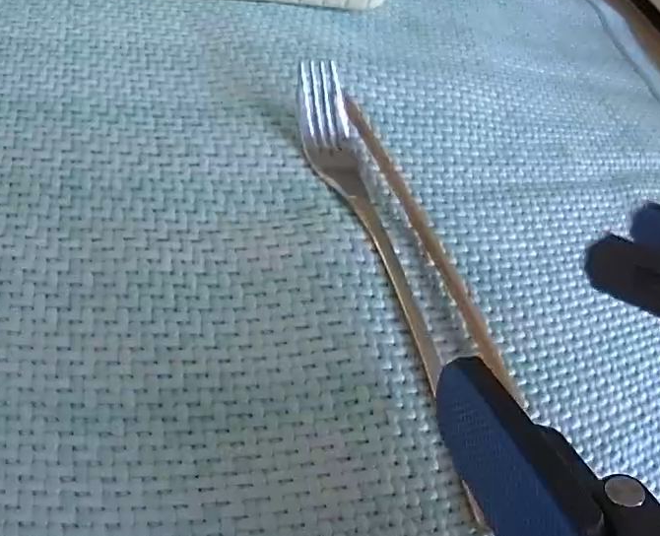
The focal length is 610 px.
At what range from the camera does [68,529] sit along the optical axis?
0.480 ft

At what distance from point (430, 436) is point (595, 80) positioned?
32.1cm

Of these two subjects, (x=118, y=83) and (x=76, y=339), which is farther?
(x=118, y=83)

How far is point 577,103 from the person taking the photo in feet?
1.221

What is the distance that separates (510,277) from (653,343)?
0.291ft

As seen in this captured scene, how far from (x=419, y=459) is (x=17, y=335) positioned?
0.447 ft

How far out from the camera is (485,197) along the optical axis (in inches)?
11.16

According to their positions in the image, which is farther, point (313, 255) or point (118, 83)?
point (118, 83)

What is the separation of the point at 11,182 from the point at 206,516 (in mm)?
140

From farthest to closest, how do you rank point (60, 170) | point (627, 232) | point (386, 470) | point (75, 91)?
point (627, 232), point (75, 91), point (60, 170), point (386, 470)

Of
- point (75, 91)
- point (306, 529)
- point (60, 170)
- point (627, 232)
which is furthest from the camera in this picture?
point (627, 232)

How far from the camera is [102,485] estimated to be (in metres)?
0.157

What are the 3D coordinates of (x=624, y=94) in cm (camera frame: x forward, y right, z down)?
(40.6, 22.7, -11.7)

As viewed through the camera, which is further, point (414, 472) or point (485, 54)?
point (485, 54)

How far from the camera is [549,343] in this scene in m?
0.245

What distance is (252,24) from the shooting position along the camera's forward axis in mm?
301

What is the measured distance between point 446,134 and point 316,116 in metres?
0.076

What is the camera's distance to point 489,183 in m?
0.292

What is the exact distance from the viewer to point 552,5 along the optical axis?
448 millimetres

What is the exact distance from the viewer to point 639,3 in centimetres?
55.7

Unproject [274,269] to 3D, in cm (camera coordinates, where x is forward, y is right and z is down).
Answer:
(21.9, -2.0, 0.1)

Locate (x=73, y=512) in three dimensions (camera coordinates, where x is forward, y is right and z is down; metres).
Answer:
(0.149, -0.067, 0.070)

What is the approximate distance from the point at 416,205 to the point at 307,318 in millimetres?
79
